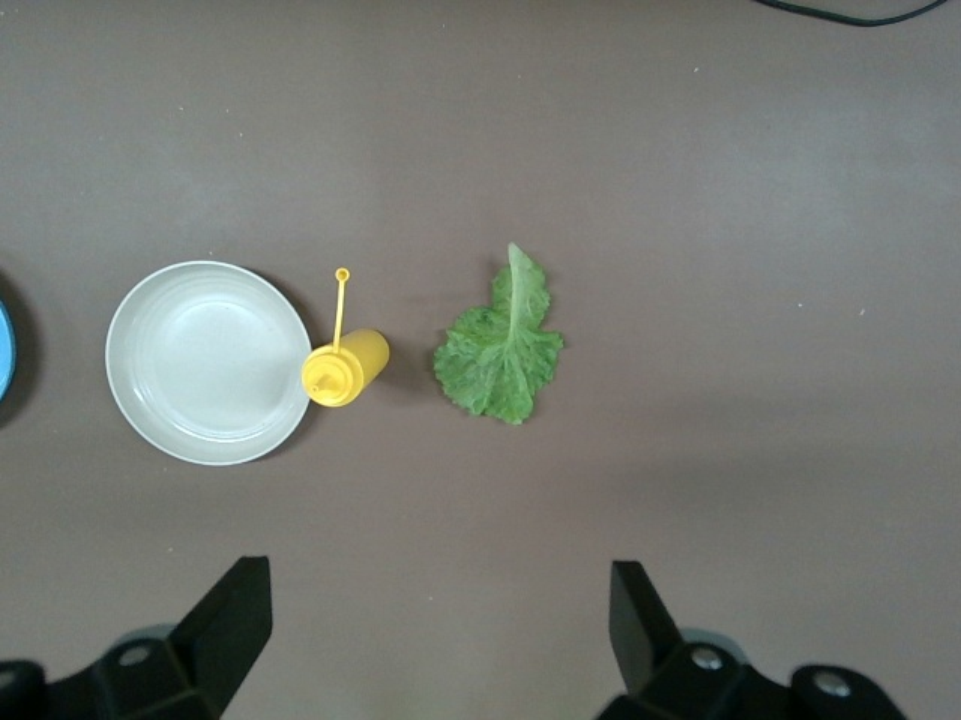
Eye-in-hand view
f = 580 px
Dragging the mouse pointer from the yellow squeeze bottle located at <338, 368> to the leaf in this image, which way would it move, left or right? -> Right.
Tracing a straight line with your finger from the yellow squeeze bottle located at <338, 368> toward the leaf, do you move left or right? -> Right.
